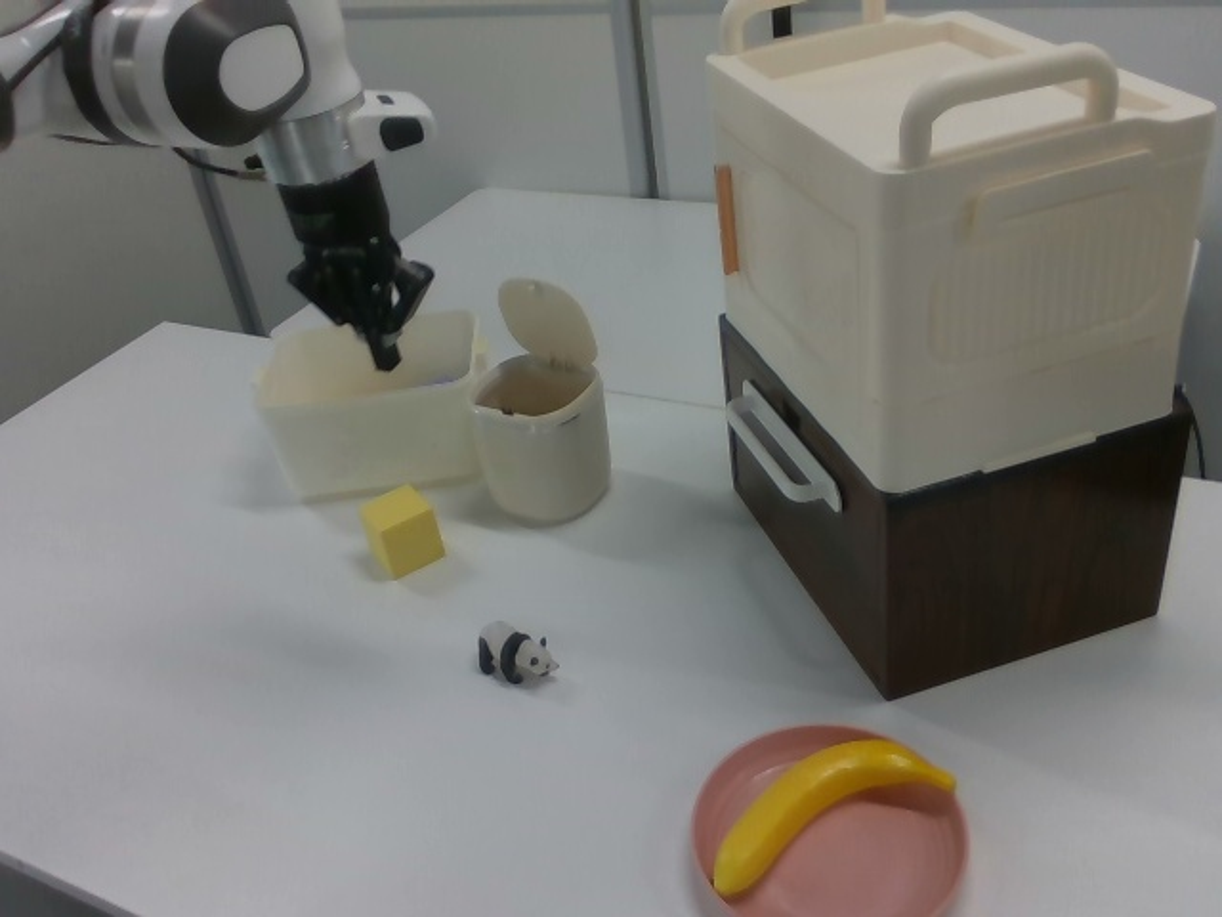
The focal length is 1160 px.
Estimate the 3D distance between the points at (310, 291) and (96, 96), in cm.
24.0
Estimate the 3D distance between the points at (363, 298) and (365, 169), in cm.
10.2
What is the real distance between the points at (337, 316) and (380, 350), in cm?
4.4
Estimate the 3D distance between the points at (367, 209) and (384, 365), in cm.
14.4
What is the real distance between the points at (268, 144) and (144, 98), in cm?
11.5
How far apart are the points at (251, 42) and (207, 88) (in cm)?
4.2
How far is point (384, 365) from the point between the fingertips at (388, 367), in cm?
1.5
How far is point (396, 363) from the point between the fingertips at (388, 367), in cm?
1.6
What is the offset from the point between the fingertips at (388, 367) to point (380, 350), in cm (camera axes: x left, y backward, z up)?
0.2, 2.4, 1.2
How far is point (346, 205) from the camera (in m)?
0.852
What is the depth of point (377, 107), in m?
0.835
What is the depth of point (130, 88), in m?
0.714
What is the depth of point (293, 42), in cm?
75.1
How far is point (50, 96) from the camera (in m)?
0.745
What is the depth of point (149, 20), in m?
0.704
